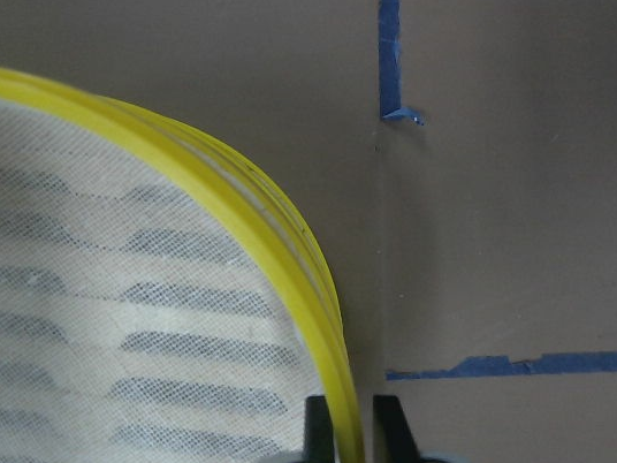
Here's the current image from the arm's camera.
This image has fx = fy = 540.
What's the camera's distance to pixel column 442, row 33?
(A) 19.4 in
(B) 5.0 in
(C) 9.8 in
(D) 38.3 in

C

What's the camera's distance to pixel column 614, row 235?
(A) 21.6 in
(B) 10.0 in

B

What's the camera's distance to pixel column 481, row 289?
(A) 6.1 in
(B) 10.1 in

B

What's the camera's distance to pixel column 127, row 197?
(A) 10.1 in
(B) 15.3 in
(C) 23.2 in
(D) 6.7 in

D

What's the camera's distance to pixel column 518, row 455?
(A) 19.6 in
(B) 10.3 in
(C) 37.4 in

B

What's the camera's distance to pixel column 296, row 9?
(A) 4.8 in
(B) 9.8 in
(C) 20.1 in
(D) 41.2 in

B

